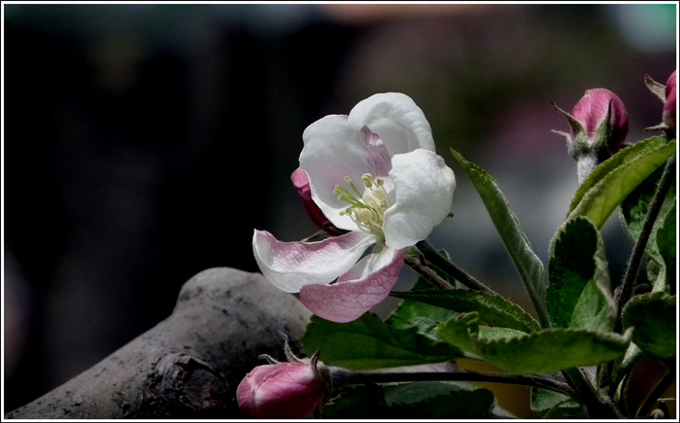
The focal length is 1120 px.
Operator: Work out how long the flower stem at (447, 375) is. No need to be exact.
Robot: 2 inches
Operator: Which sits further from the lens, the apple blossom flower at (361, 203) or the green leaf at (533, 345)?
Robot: The apple blossom flower
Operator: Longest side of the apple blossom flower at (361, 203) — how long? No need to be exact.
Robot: 2 inches
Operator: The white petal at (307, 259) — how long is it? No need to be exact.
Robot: 1 inch
